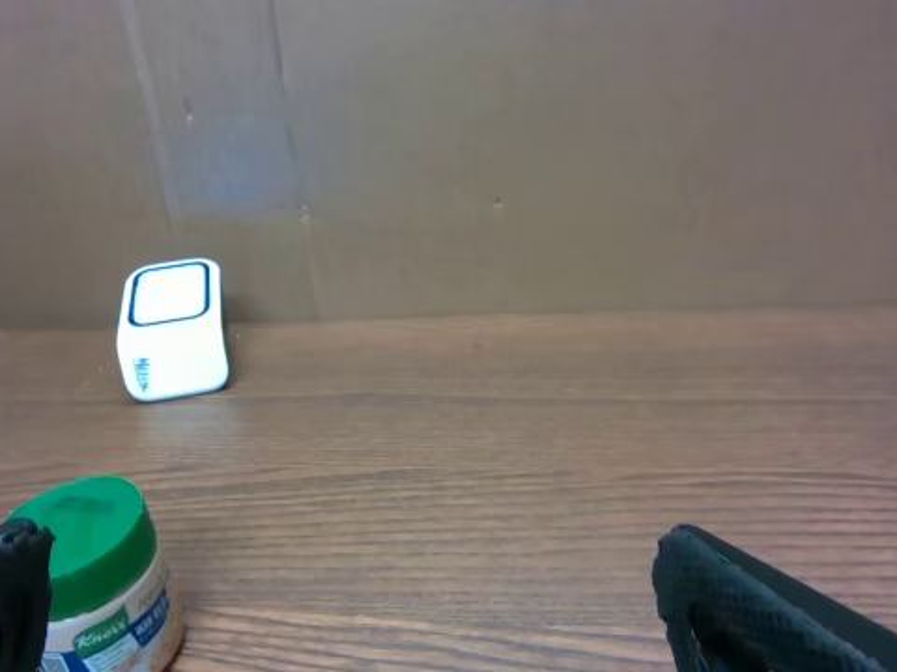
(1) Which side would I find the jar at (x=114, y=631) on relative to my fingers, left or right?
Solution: left
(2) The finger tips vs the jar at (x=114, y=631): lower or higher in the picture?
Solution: higher
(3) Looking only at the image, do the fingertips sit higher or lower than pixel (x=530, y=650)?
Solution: higher
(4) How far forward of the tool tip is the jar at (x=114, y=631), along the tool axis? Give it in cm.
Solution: 10.9 centimetres
